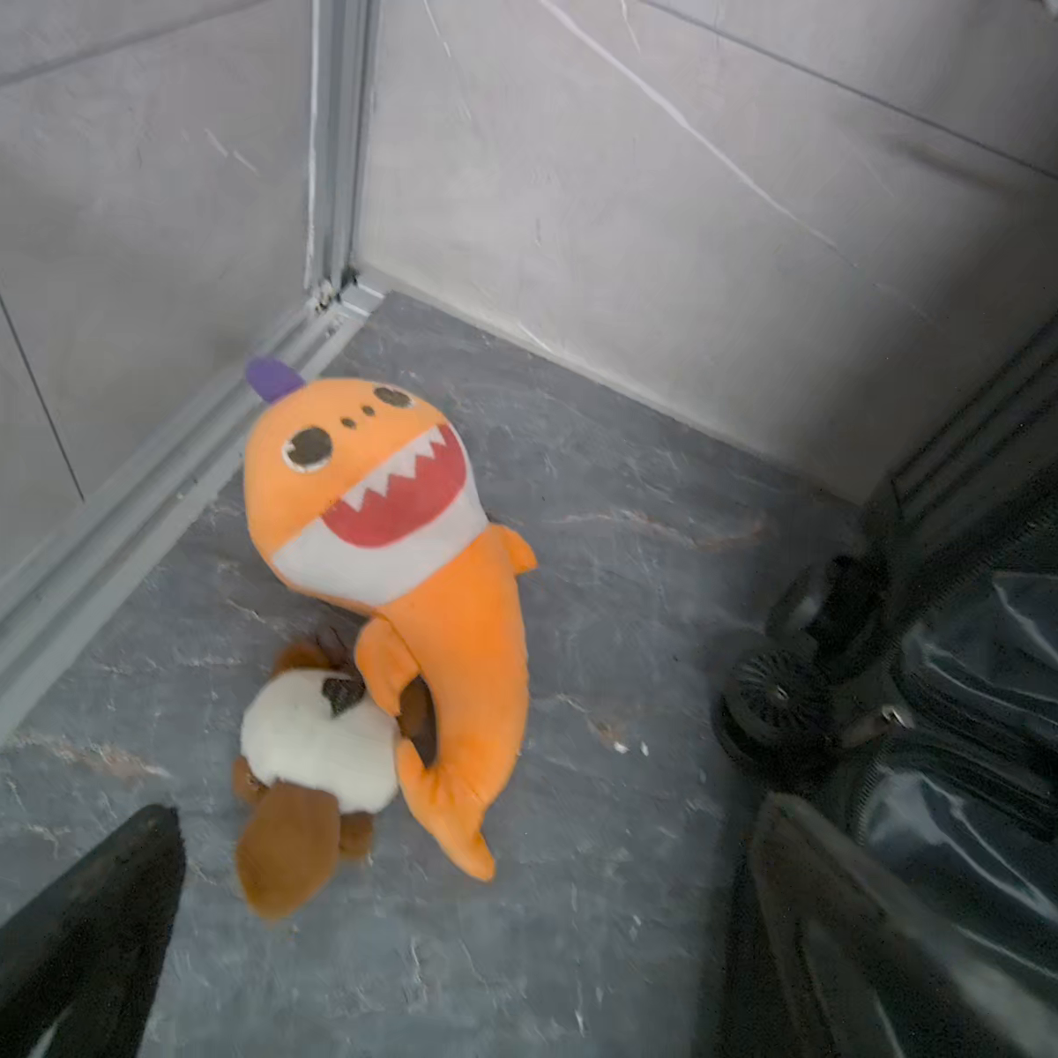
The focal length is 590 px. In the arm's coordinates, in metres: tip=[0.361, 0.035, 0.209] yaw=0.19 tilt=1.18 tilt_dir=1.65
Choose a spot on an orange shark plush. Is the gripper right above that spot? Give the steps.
Orange shark plush: at (384, 513)
Where the gripper would land: (354, 965)
Offset right in the image: about -0.012 m (measured in the arm's xy plane; from this camera angle, the point appears right of the landing spot)
Offset up in the image: about 0.150 m
Image right, in the arm's axes = (cos(yaw), sin(yaw)) = (cos(0.19), sin(0.19)) = (0.982, 0.189)
Image up, in the arm's axes = (-sin(yaw), cos(yaw)) = (-0.189, 0.982)
Move = offset right * image right + offset up * image up = -0.012 * (0.982, 0.189) + 0.150 * (-0.189, 0.982) = (-0.040, 0.145) m
Goal = tip + move = (0.361, 0.035) + (-0.040, 0.145) = (0.321, 0.180) m
Distance to move = sqrt((-0.040)^2 + 0.145^2) = 0.150 m
Lined up (within 0.02 m)? 0.150 >= 0.02, so no
